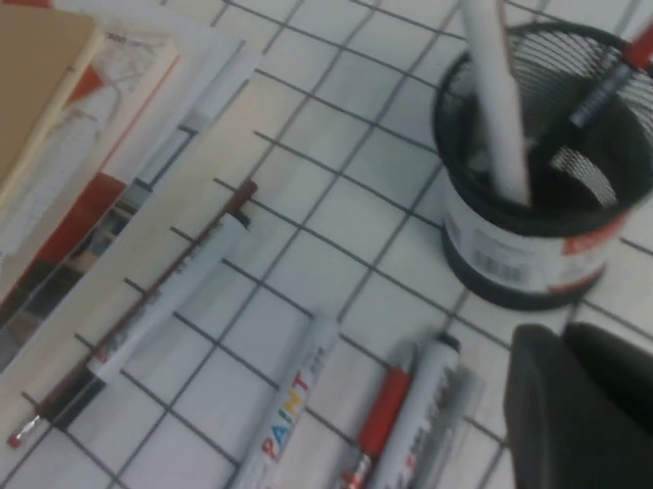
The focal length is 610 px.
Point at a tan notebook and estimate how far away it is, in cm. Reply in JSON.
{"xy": [48, 46], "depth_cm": 35.4}
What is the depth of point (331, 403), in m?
0.304
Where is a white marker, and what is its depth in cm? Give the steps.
Pixel: (441, 357)
Edge pixels: (402, 409), (433, 421)
Span in pixels = √((433 − 402)² + (421 − 409)²) = 33 px
Actual span ≈ 1.5 cm
Distance from the camera = focal length × actual span / span in pixels = 610 × 1.5 / 33 = 27.7 cm
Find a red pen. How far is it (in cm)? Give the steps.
Pixel: (374, 433)
Edge pixels: (369, 413), (393, 423)
Span in pixels = √((393 − 369)² + (423 − 413)²) = 26 px
Actual span ≈ 1.2 cm
Distance from the camera = focal length × actual span / span in pixels = 610 × 1.2 / 26 = 28.2 cm
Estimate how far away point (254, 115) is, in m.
0.385
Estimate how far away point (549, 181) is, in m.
0.285
